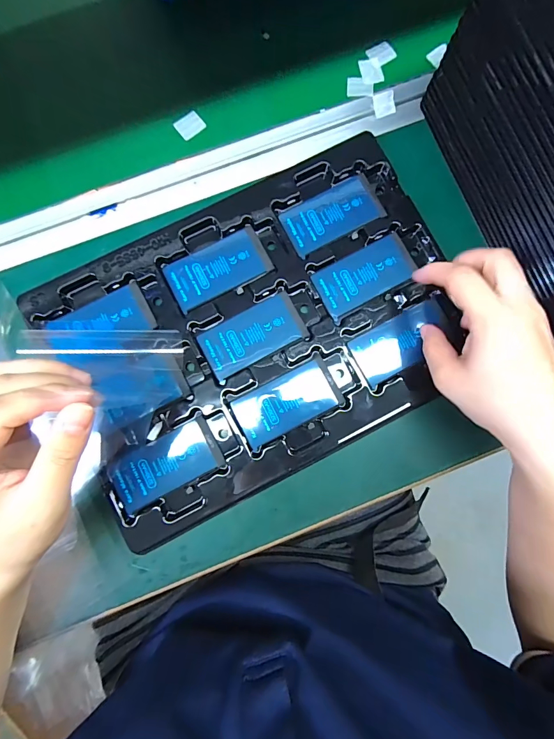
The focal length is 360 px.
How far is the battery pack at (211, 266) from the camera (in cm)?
30.5
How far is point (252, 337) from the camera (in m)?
0.297
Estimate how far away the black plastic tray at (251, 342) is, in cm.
30.1
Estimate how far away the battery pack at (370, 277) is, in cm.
30.6
